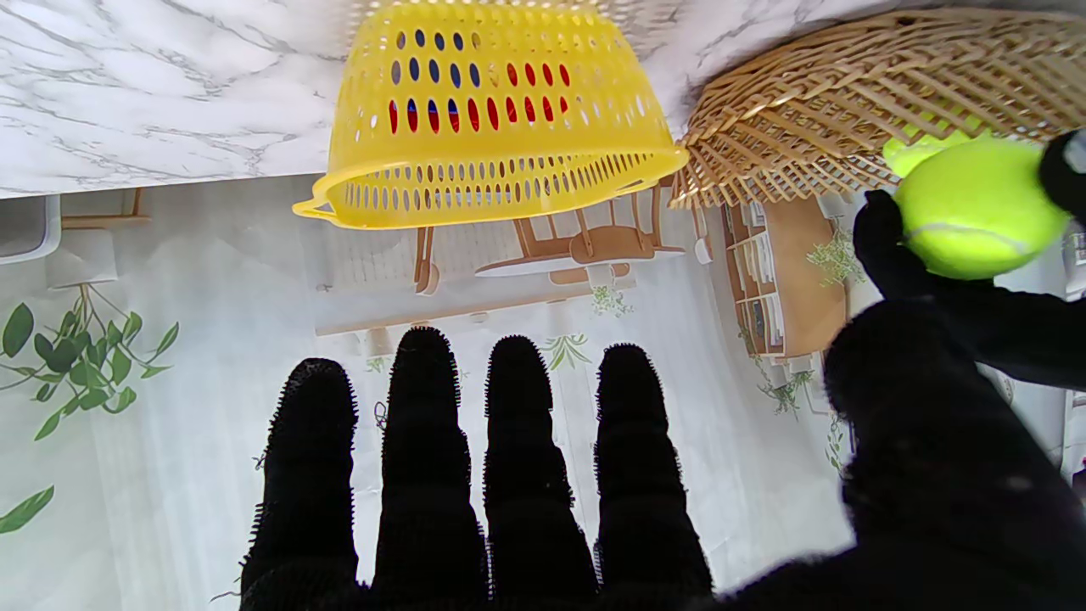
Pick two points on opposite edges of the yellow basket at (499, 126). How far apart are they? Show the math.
Physical span ~ 12.8 cm
Opposite edges: (335, 119), (657, 102)
Apparent span = sqrt((657 - 335)**2 + (119 - 102)**2) = 322 px
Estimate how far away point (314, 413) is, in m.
0.102
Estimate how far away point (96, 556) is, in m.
0.518
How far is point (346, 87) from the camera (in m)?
0.173
